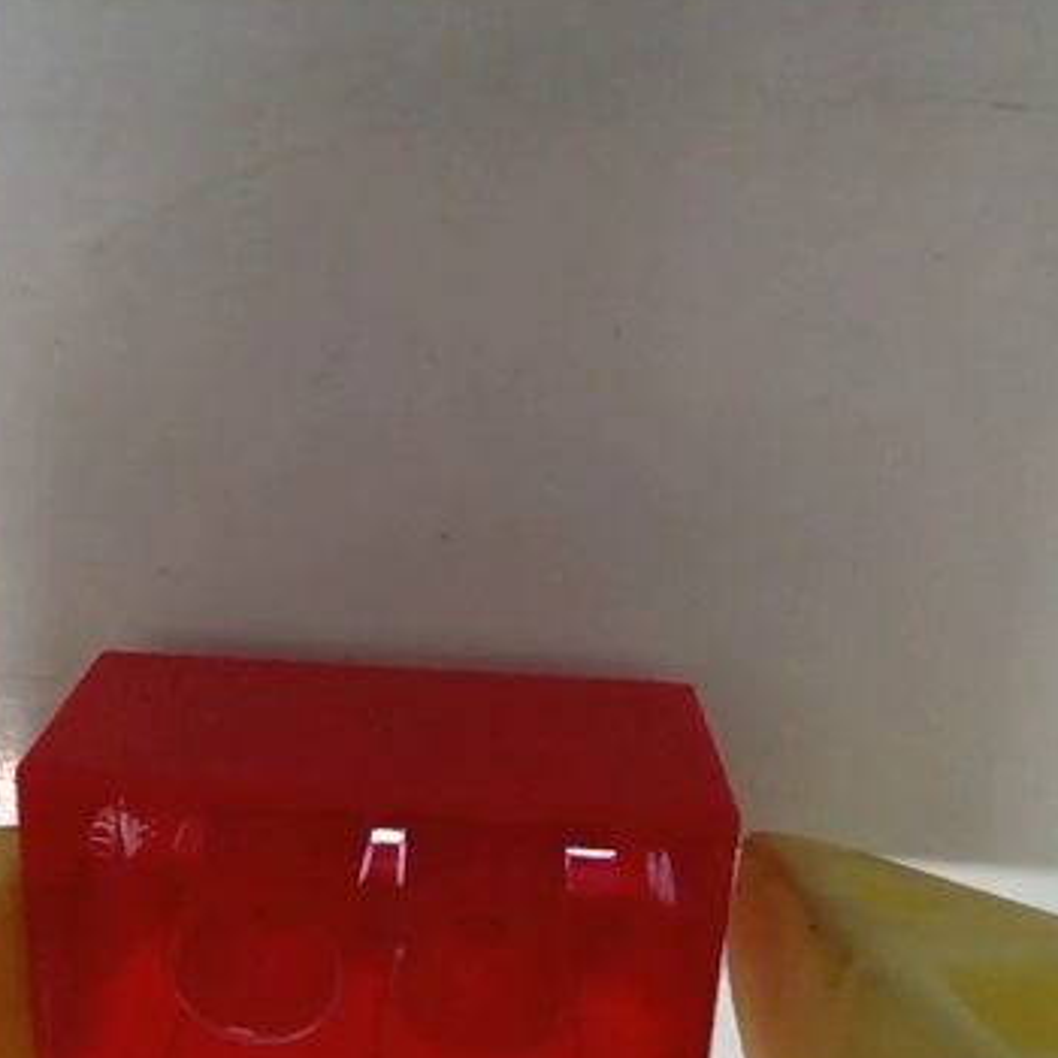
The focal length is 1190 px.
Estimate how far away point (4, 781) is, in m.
0.106
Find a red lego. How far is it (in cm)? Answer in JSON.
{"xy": [370, 917], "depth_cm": 8.1}
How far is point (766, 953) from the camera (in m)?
0.087
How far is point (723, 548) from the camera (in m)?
0.095
